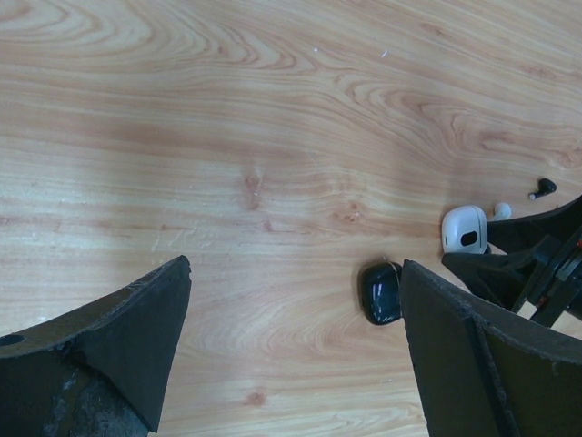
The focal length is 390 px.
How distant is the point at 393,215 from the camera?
1.151ft

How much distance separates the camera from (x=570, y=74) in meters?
0.427

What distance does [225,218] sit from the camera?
28.9cm

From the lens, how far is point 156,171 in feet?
0.874

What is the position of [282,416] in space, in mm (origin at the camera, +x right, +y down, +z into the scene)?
(-7, 167, 330)

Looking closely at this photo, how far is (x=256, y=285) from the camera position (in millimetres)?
306

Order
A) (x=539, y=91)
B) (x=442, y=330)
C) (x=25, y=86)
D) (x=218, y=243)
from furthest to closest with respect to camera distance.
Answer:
(x=539, y=91) → (x=218, y=243) → (x=25, y=86) → (x=442, y=330)

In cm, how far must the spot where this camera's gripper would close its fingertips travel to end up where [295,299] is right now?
17.8

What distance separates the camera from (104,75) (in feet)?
0.809

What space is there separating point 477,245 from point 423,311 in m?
0.279

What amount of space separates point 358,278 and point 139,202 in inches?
7.48

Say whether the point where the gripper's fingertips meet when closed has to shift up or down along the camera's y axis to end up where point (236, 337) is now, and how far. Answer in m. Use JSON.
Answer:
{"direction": "down", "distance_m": 0.073}

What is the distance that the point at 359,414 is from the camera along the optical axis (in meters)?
0.364

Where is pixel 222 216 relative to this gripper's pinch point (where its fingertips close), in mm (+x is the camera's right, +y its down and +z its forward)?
(-51, -20, 139)

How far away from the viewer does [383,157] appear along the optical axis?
339mm

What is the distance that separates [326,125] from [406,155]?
0.084 metres

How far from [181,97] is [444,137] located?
0.778 feet

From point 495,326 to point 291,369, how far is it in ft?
0.872

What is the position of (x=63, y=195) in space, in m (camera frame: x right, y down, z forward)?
(-0.142, -0.014, 0.246)

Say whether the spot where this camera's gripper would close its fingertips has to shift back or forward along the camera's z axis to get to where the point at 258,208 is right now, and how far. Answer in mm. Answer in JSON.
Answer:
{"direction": "forward", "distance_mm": 149}

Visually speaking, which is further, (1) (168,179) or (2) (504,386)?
(1) (168,179)

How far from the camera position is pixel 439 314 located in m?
0.107

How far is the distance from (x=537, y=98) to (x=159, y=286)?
44.5cm

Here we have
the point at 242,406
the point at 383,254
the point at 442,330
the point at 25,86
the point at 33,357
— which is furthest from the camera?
the point at 383,254

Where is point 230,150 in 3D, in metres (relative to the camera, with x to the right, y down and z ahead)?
(-0.043, -0.049, 0.285)

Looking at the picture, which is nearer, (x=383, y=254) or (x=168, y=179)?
(x=168, y=179)
